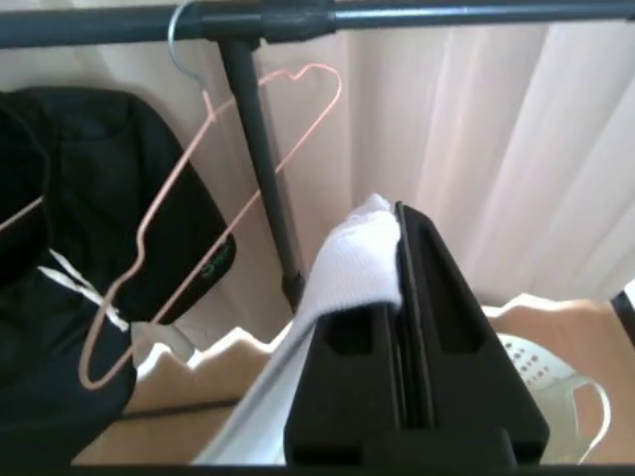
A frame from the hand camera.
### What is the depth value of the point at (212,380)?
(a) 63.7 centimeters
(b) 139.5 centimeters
b

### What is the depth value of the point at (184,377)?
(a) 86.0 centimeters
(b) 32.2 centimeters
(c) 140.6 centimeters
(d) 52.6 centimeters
c

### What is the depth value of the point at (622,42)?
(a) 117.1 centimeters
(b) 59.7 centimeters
b

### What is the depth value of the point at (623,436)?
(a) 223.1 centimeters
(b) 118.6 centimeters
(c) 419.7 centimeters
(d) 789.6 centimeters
b

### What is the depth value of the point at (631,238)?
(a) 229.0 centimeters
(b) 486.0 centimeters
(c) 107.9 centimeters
c

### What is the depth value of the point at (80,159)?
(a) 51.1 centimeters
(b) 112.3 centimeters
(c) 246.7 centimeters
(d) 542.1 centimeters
a

